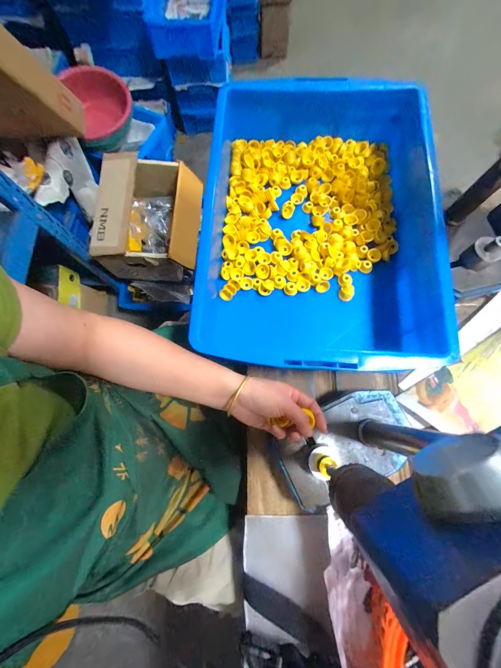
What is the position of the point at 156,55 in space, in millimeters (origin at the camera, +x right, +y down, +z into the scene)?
(-331, -984, 955)

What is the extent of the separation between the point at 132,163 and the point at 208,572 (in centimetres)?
95.3

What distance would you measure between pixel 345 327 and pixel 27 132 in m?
0.90

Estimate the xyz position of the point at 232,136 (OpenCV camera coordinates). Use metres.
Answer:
(-0.036, -0.388, 0.530)

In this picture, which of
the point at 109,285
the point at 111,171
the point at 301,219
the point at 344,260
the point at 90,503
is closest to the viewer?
the point at 90,503

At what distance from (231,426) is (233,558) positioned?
0.22 metres

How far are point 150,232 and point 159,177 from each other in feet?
0.52

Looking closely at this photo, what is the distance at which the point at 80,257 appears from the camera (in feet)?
2.54

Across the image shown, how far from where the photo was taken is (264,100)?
480mm

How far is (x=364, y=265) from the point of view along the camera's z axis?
0.48 metres

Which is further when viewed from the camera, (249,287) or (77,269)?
(77,269)

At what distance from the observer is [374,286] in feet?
1.56

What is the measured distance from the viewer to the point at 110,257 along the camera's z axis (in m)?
0.75

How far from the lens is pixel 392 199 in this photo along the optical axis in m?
0.51

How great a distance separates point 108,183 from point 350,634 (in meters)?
1.11

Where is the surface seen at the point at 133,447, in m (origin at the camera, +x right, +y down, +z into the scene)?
(-0.149, 0.145, 0.337)

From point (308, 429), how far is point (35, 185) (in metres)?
0.89

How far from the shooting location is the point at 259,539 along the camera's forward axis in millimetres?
398

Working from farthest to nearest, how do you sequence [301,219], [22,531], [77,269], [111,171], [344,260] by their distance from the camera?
[77,269] > [111,171] > [301,219] > [344,260] > [22,531]

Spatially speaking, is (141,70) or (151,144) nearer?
(151,144)

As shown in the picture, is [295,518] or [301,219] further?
[301,219]

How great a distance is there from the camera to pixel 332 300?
1.581ft

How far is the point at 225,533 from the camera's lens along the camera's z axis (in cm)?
43.5
